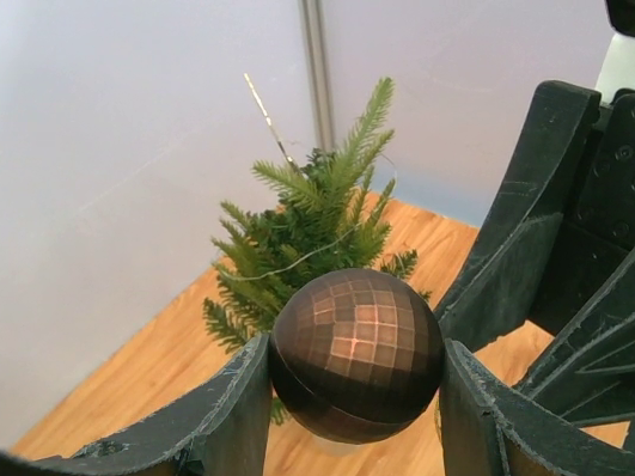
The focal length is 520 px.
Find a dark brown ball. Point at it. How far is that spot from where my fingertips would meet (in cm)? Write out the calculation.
Where the fingertips would meet: at (357, 350), depth ≈ 14.9 cm
Dark brown ball: at (358, 345), depth ≈ 12.4 cm
Forward = object depth - fingertip depth = 12.4 - 14.9 = -2.5 cm
Right of the fingertips ≈ 0.0 cm
Down from the fingertips ≈ -0.4 cm
Total distance = √(forward² + right² + down²) = √((-2.5)² + 0.0² + (-0.4)²) = 2.5 cm
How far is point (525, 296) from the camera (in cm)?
20.9
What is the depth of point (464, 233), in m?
0.947
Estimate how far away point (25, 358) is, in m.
0.681
